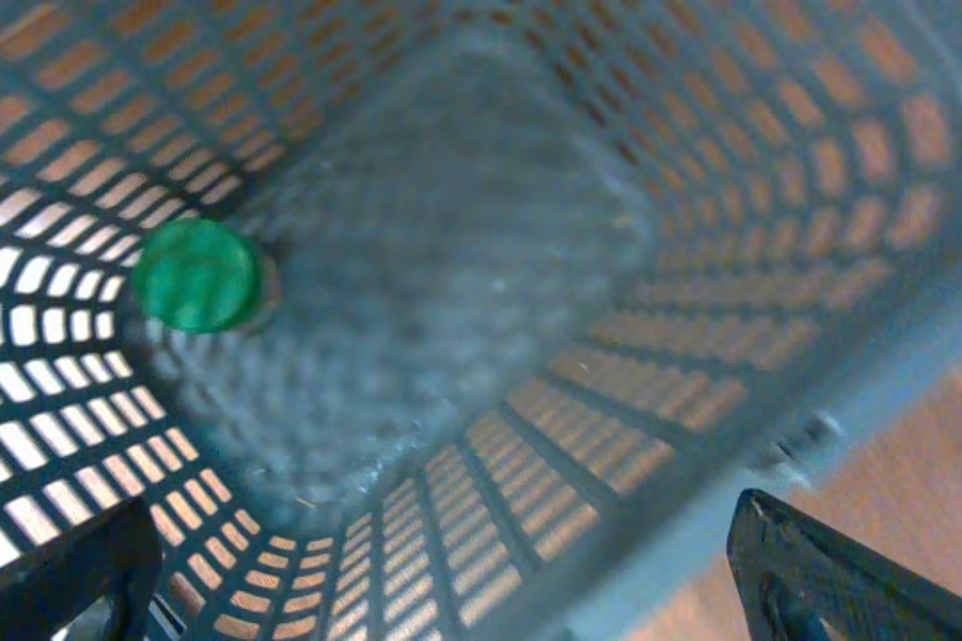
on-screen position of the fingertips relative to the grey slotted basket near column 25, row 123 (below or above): below
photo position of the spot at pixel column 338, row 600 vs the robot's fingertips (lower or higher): lower
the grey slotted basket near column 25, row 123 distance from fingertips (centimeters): 24.1
